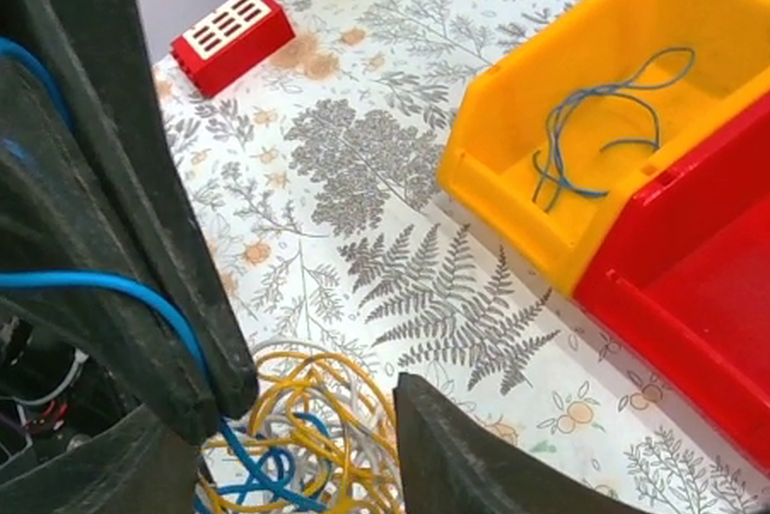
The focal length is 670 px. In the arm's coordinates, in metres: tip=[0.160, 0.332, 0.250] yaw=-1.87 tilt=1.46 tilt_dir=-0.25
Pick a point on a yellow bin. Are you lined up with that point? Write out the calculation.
Yellow bin: at (750, 31)
Spot straight below the gripper: (298, 390)
Gap right in the picture: about 0.192 m
Gap up in the picture: about 0.256 m
Picture right, in the arm's axes = (cos(yaw), sin(yaw)) = (cos(-1.87), sin(-1.87)) = (-0.295, -0.956)
Picture up, in the arm's axes = (-sin(yaw), cos(yaw)) = (0.956, -0.295)
Move = gap right * picture right + gap up * picture up = 0.192 * (-0.295, -0.956) + 0.256 * (0.956, -0.295) = (0.188, -0.259) m
Goal = tip + move = (0.160, 0.332) + (0.188, -0.259) = (0.348, 0.073) m
Length of the move = sqrt(0.188^2 + (-0.259)^2) = 0.320 m
Lined up (within 0.02 m)? 0.320 >= 0.02, so no
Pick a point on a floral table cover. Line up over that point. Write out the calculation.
Floral table cover: at (340, 246)
Spot straight below the gripper: (298, 390)
Gap right in the picture: about -0.065 m (as if seen from straight overhead; perspective puts the point's pixel right of the landing spot)
Gap up in the picture: about 0.224 m
Picture right, in the arm's axes = (cos(yaw), sin(yaw)) = (cos(-1.87), sin(-1.87)) = (-0.295, -0.956)
Picture up, in the arm's axes = (-sin(yaw), cos(yaw)) = (0.956, -0.295)
Move = gap right * picture right + gap up * picture up = -0.065 * (-0.295, -0.956) + 0.224 * (0.956, -0.295) = (0.233, -0.004) m
Goal = tip + move = (0.160, 0.332) + (0.233, -0.004) = (0.393, 0.328) m
Length of the move = sqrt(0.233^2 + (-0.004)^2) = 0.233 m
Lined up before moving (within 0.02 m)? 0.233 >= 0.02, so no
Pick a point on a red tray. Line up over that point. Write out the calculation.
Red tray: at (719, 275)
Spot straight below the gripper: (298, 390)
Gap right in the picture: about 0.149 m
Gap up in the picture: about 0.145 m
Picture right, in the arm's axes = (cos(yaw), sin(yaw)) = (cos(-1.87), sin(-1.87)) = (-0.295, -0.956)
Picture up, in the arm's axes = (-sin(yaw), cos(yaw)) = (0.956, -0.295)
Move = gap right * picture right + gap up * picture up = 0.149 * (-0.295, -0.956) + 0.145 * (0.956, -0.295) = (0.095, -0.185) m
Goal = tip + move = (0.160, 0.332) + (0.095, -0.185) = (0.255, 0.147) m
Length of the move = sqrt(0.095^2 + (-0.185)^2) = 0.208 m
Lined up before moving (within 0.02 m)? 0.208 >= 0.02, so no
